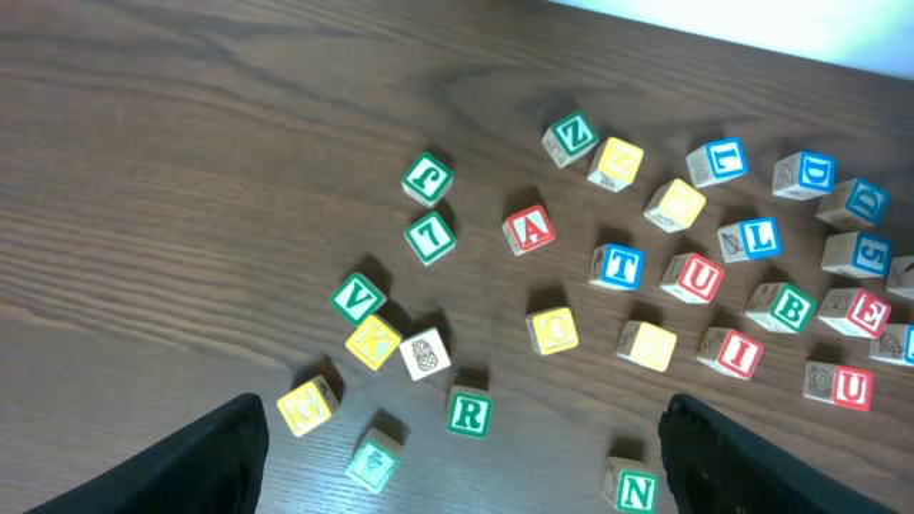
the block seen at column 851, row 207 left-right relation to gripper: right
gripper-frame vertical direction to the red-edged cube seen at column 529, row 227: down
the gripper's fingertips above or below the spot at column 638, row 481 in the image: above
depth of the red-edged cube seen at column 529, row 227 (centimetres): 35.8
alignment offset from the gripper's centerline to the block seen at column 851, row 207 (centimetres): right: 31.9, down: 5.6
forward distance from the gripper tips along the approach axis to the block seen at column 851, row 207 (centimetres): 28.4
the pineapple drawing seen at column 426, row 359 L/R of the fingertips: left
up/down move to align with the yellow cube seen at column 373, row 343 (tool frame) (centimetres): down: 13.5
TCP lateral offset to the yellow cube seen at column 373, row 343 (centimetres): left: 6.3
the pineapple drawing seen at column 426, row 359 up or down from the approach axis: down
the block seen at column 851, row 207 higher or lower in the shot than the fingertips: higher
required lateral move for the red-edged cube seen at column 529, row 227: right
